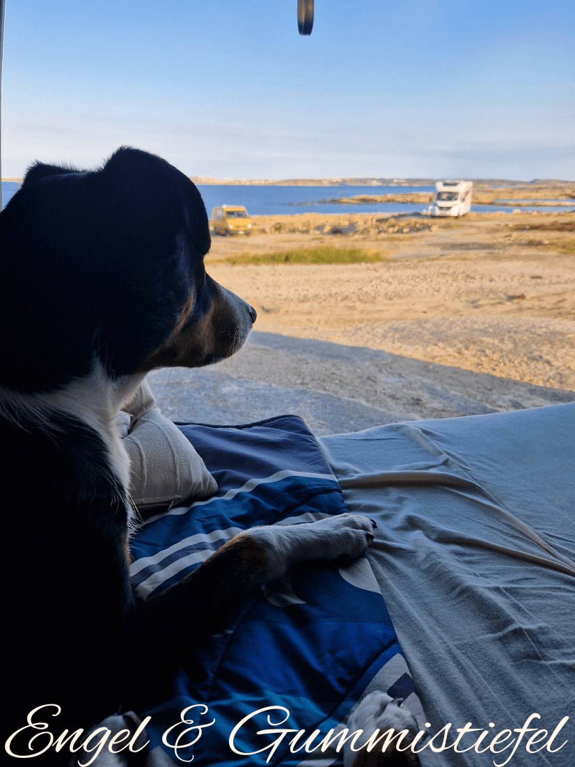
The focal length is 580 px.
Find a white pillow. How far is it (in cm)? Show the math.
Pixel: (161, 458)
Endpoints: (134, 396), (182, 501)
Apparent size = √((182 - 134)² + (501 - 396)²) = 115 px
Real size ≈ 20.0 cm
Distance from the camera = focal length × real size / apparent size = 580 × 20.0 / 115 = 100.9 cm
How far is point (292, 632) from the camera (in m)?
0.751
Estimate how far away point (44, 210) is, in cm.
65.2
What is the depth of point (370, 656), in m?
0.708
